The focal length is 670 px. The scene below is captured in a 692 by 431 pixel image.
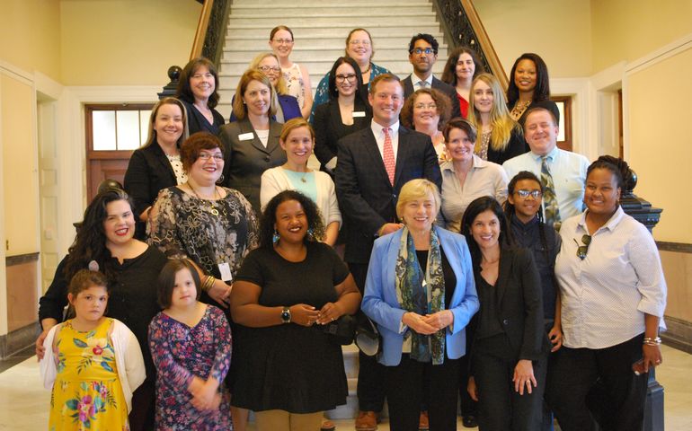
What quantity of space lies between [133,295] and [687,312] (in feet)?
17.9

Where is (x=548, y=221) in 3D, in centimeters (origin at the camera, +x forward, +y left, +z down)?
(352, -107, 3)

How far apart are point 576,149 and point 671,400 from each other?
4.65 metres

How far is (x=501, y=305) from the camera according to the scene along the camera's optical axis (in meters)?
3.05

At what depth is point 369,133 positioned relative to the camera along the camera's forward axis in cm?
367

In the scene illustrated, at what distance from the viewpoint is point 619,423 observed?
122 inches

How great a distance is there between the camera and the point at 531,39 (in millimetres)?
8719

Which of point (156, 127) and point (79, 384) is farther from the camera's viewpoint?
point (156, 127)

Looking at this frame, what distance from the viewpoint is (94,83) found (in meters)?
8.41

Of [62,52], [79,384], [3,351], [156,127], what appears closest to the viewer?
[79,384]

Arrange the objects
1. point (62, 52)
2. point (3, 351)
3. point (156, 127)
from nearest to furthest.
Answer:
point (156, 127) < point (3, 351) < point (62, 52)

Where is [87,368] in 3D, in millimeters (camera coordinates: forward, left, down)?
(2840, 1100, 652)

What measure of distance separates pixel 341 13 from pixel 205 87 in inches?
178

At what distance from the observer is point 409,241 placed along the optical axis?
10.1 feet

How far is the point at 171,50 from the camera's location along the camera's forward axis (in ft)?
28.2

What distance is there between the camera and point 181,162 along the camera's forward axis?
11.7 feet

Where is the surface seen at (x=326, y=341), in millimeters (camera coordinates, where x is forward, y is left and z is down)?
(2941, 85, 557)

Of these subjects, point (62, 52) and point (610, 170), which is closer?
point (610, 170)

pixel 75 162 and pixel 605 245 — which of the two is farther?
pixel 75 162

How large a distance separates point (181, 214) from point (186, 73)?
1348mm

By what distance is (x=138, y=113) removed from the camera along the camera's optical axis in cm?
879

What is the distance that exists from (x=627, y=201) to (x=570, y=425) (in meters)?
1.28

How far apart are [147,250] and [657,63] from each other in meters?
5.98
